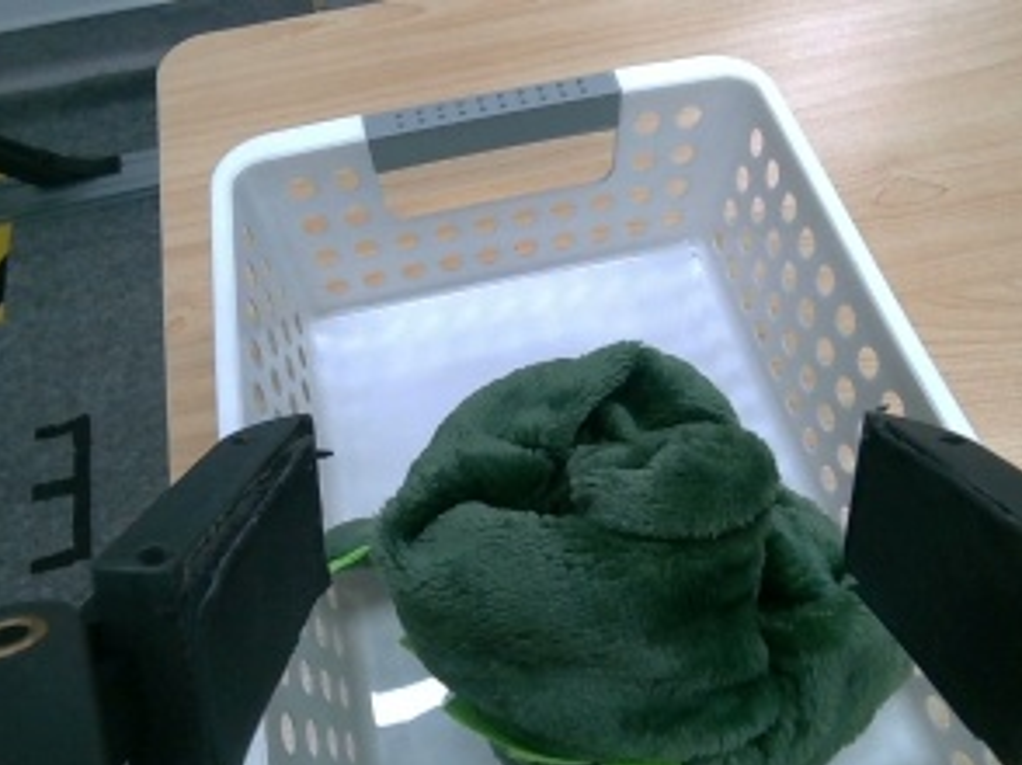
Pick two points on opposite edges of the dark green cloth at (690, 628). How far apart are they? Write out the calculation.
Real span: about 11.8 cm
Opposite edges: (446, 424), (836, 749)
Span in the image = sqrt((836 - 446)^2 + (749 - 424)^2) = 508 px
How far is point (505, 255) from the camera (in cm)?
27.8
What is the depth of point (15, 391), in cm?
98.0
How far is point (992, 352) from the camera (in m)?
0.271
